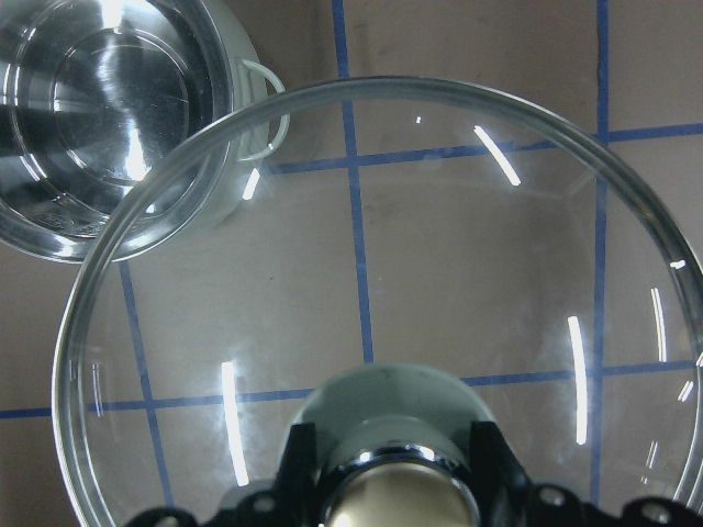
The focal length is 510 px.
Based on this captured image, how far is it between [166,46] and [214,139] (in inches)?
11.83

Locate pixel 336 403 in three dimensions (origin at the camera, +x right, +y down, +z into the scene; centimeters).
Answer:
(-0.7, 4.6, 16.2)

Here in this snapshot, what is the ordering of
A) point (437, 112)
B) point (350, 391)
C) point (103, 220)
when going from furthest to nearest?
point (437, 112) > point (103, 220) > point (350, 391)

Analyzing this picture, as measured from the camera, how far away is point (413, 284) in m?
0.514

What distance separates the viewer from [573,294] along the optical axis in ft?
1.676

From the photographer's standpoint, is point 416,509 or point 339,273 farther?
point 339,273

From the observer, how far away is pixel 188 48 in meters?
0.423

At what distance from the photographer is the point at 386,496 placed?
0.421 ft

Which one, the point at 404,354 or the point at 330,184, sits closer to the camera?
the point at 330,184

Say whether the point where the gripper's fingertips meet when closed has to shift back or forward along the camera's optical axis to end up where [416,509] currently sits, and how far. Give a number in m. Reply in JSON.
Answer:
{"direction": "back", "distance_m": 0.032}

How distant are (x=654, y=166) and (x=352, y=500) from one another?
47.8cm

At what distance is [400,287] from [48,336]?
376 millimetres

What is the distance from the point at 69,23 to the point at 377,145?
0.285 meters

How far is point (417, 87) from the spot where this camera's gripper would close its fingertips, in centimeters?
12.4

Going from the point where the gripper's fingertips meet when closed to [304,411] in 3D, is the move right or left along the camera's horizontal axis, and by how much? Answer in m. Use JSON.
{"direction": "left", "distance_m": 0.028}

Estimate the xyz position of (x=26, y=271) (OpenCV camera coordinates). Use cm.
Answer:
(-34.3, 1.2, 52.3)

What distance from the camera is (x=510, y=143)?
0.483 m

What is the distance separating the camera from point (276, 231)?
1.664 ft

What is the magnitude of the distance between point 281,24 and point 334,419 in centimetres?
41.2

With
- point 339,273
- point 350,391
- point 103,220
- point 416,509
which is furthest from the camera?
point 339,273

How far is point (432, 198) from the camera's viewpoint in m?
0.496

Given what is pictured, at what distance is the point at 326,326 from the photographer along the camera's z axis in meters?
0.526

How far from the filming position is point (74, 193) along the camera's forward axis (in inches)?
17.78

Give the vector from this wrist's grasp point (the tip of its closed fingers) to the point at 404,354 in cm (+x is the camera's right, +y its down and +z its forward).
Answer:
(3.8, 3.8, 37.0)

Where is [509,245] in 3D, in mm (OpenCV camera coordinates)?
(149, -15, 503)

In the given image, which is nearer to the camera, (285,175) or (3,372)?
(285,175)
